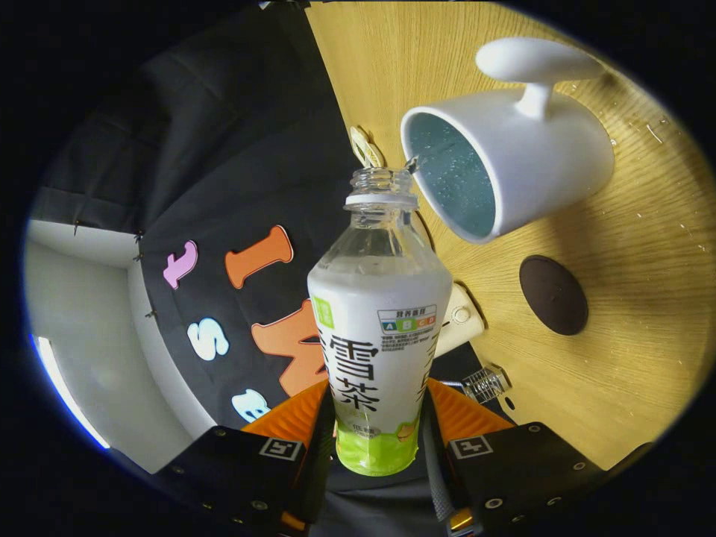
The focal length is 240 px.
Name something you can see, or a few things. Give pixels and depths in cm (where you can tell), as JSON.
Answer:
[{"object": "bottle", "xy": [378, 350], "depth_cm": 8.2}, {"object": "cup", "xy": [513, 161]}, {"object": "black cloth wall", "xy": [222, 150], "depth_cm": 93.5}, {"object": "round dark coaster", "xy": [553, 294]}]

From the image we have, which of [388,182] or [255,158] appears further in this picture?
[255,158]

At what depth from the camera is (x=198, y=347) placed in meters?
0.91

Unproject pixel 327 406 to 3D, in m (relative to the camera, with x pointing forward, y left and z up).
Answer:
(0.109, 0.018, -0.083)

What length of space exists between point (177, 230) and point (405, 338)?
1.36 metres

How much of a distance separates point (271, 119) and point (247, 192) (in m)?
0.43

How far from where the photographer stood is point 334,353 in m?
0.09

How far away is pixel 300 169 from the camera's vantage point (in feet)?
2.91

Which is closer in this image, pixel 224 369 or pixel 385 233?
pixel 385 233

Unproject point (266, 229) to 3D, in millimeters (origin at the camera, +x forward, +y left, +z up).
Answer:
(882, 351, 173)

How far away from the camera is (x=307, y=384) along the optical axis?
774mm

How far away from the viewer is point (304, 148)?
0.90m

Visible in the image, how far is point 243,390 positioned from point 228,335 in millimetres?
283

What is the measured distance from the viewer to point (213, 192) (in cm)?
95.7

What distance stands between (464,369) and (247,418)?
96.5 centimetres

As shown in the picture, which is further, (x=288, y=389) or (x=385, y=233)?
(x=288, y=389)

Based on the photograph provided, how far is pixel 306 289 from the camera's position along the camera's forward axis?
0.82 metres

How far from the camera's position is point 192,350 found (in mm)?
917
